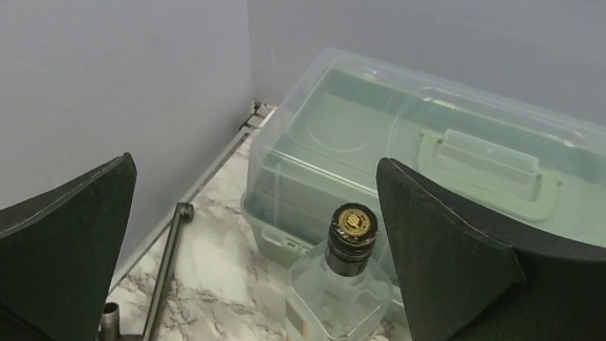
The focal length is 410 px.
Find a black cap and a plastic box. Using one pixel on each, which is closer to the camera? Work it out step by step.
Black cap: pixel (352, 230), depth ~ 24.5 cm
Plastic box: pixel (527, 162), depth ~ 35.9 cm
Comparison: 24.5 < 35.9
Closer to the camera: black cap
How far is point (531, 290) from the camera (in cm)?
6.3
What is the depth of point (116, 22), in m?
0.406
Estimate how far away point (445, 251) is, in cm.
9.3
